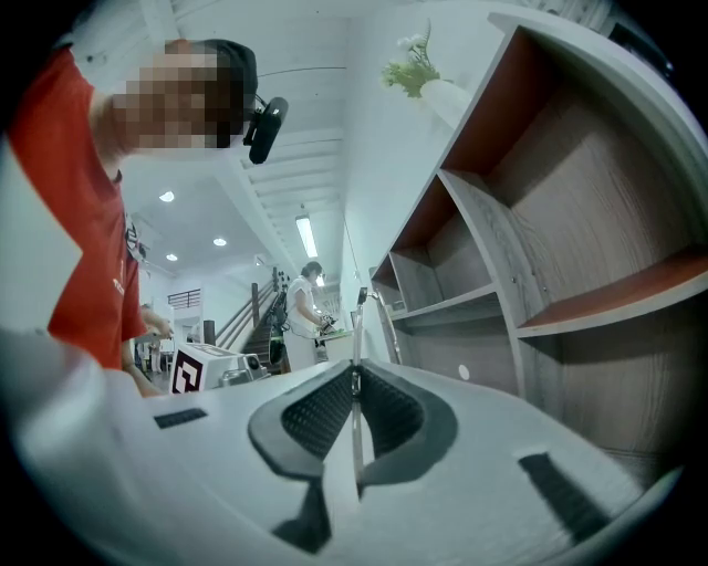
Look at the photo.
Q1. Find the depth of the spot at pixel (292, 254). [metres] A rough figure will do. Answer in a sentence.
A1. The z-distance from the camera to the spot at pixel (292, 254) is 3.6 metres.

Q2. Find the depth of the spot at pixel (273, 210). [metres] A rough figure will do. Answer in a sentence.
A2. The z-distance from the camera to the spot at pixel (273, 210) is 2.3 metres.

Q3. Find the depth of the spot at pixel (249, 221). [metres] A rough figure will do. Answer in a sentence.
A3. The z-distance from the camera to the spot at pixel (249, 221) is 2.1 metres.

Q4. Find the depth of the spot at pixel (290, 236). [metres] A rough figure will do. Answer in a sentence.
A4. The z-distance from the camera to the spot at pixel (290, 236) is 3.0 metres.

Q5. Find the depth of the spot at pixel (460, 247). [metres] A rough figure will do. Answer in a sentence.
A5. The z-distance from the camera to the spot at pixel (460, 247) is 0.4 metres.

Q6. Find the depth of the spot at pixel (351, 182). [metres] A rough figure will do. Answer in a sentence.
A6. The z-distance from the camera to the spot at pixel (351, 182) is 1.5 metres.

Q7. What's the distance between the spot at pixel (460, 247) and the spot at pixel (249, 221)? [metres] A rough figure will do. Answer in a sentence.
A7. Going straight from the spot at pixel (460, 247) to the spot at pixel (249, 221) covers 2.6 metres.

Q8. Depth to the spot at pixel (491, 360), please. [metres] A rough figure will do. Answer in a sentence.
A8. From where the picture was taken, the spot at pixel (491, 360) is about 0.3 metres away.

